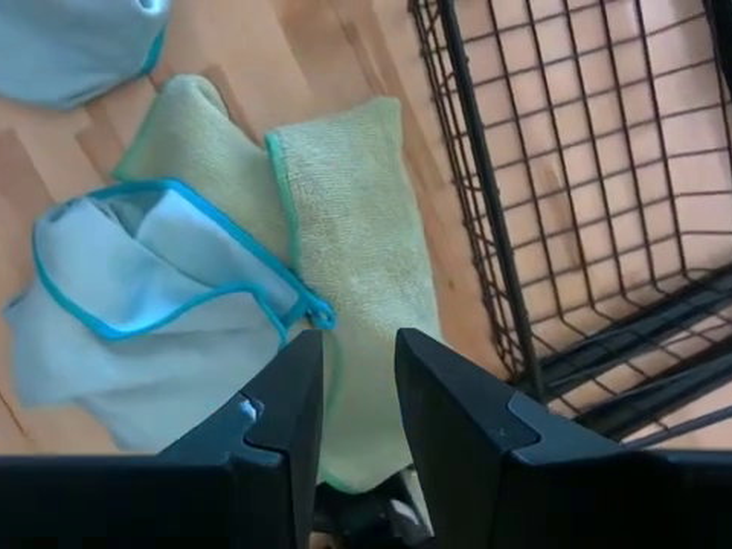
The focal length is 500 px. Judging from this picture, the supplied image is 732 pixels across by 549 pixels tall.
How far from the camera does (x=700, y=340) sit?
1.271 ft

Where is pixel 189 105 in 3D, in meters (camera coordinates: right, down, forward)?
(-0.101, -0.096, 0.275)

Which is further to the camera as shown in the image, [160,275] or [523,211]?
[523,211]

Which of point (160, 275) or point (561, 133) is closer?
point (160, 275)

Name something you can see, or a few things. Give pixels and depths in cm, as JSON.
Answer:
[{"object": "folded green towel", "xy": [349, 229], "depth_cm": 27.2}]

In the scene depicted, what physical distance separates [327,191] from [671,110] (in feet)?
0.865

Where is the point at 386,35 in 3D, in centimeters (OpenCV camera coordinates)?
(1.3, -15.3, 31.8)

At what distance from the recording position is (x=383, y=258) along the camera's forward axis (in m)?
0.282

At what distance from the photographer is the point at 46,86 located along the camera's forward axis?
27.7 centimetres

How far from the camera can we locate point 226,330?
27.0cm

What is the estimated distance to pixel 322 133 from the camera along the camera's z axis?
26.8 centimetres

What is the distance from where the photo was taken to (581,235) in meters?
0.364

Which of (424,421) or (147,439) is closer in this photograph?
(424,421)

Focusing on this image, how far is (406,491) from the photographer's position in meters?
0.334

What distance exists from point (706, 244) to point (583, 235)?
3.88 inches

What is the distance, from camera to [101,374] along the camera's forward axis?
25.6 centimetres

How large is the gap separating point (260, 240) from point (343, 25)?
150mm

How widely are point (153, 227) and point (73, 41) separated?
119 mm
